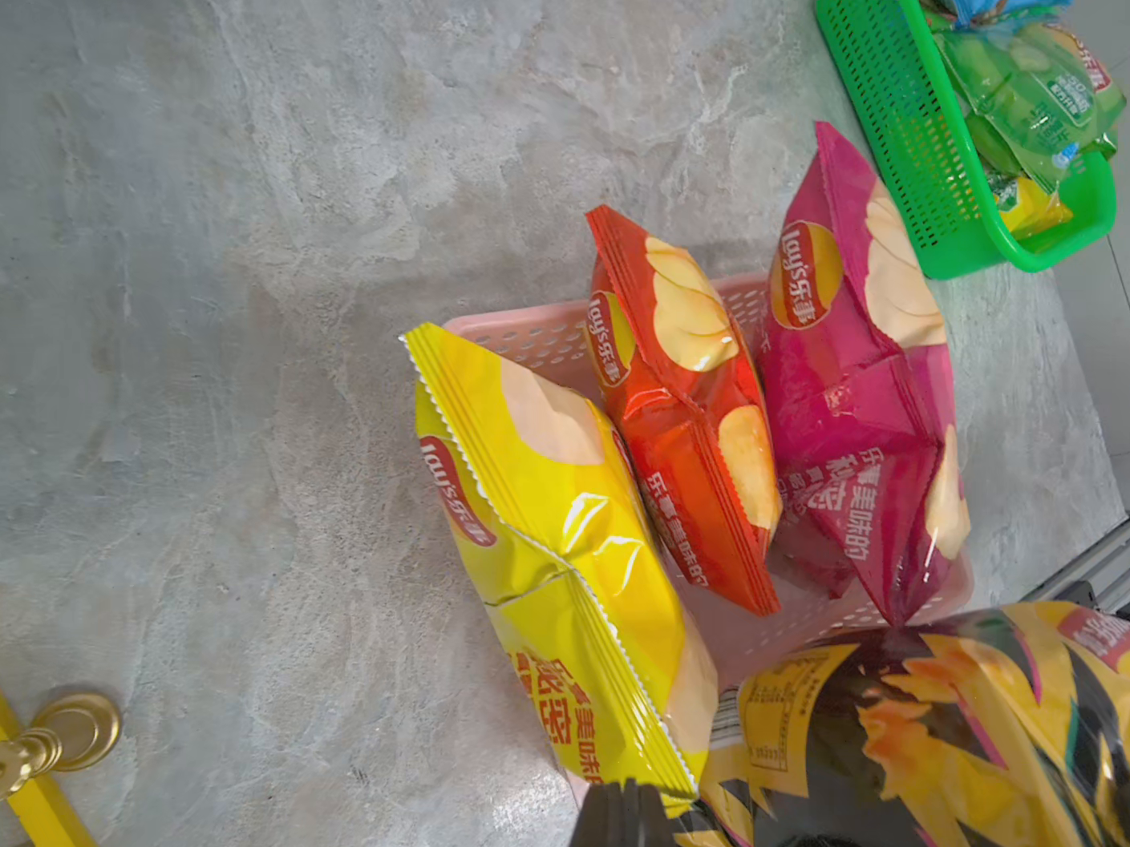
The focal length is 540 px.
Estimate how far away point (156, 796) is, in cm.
25.3
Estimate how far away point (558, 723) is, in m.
0.198
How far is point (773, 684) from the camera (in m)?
0.244
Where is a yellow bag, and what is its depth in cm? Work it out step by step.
Position in the image: (518, 446)
Endpoints: (474, 344), (670, 808)
Apparent span = sqrt((670 - 474)^2 + (808 - 344)^2) = 504 px
True span: about 15.2 cm
Distance = focal length * true span / apparent span = 540 * 15.2 / 504 = 16.3 cm
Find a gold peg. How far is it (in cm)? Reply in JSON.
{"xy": [69, 737], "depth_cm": 22.6}
